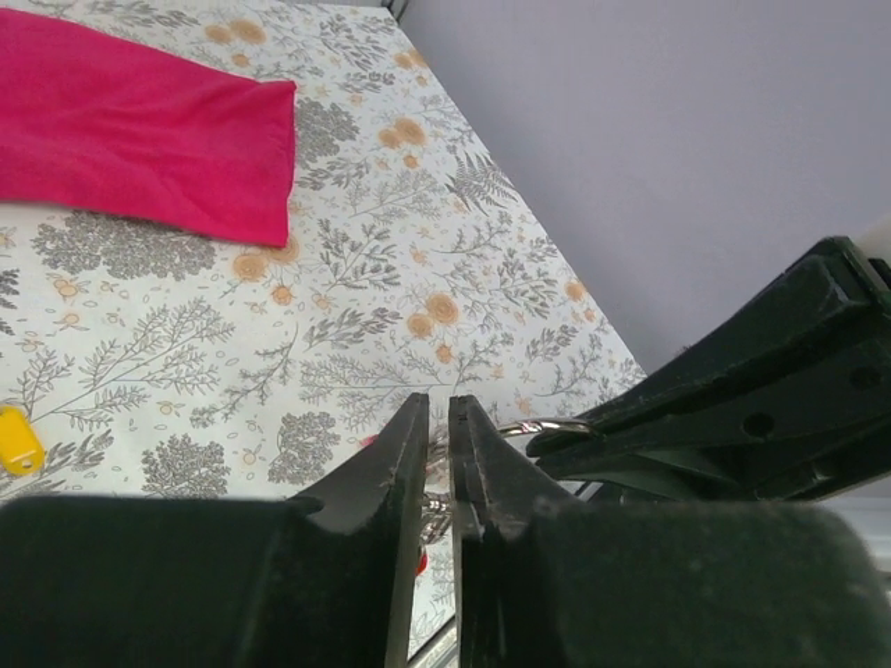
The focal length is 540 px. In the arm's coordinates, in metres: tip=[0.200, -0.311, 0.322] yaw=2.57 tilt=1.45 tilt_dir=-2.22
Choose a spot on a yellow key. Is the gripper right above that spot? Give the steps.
Yellow key: pixel (22, 455)
Spot straight below the gripper: (210, 568)
Gap right in the picture ≈ -0.128 m
Gap up in the picture ≈ 0.057 m
Picture right, in the arm's axes = (cos(yaw), sin(yaw)) = (cos(2.57), sin(2.57)) = (-0.841, 0.541)
Picture up, in the arm's axes = (-sin(yaw), cos(yaw)) = (-0.541, -0.841)
Move = gap right × picture right + gap up × picture up = -0.128 × (-0.841, 0.541) + 0.057 × (-0.541, -0.841) = (0.077, -0.117) m
Goal = tip + move = (0.200, -0.311) + (0.077, -0.117) = (0.277, -0.428) m
Length of the move = √(0.077² + (-0.117)²) = 0.140 m
Lined up (within 0.02 m)? 0.140 ≥ 0.02, so no
